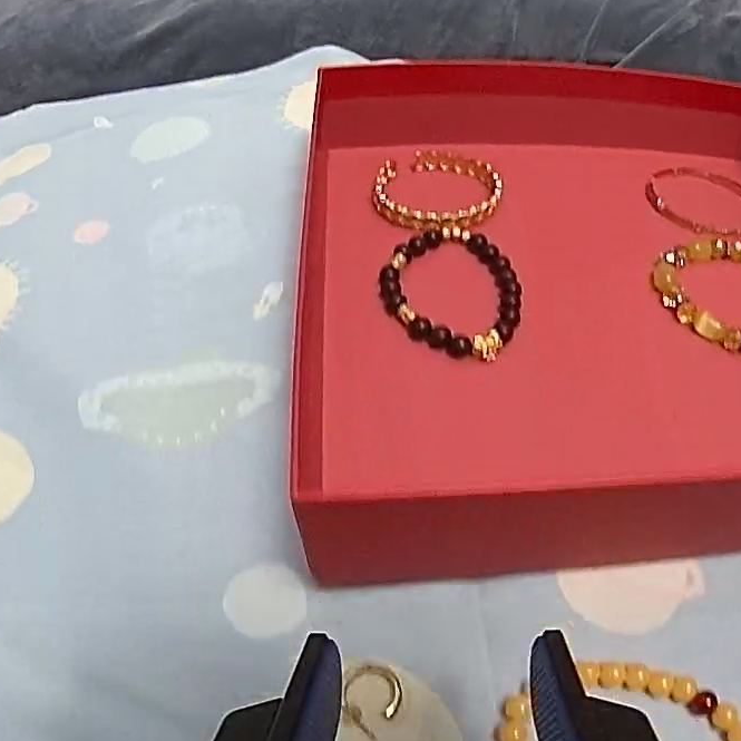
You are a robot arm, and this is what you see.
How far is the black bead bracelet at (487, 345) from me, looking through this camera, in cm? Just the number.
23.9
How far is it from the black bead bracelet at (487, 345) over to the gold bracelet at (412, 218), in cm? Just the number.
7.8
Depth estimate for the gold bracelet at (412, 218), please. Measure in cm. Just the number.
27.7
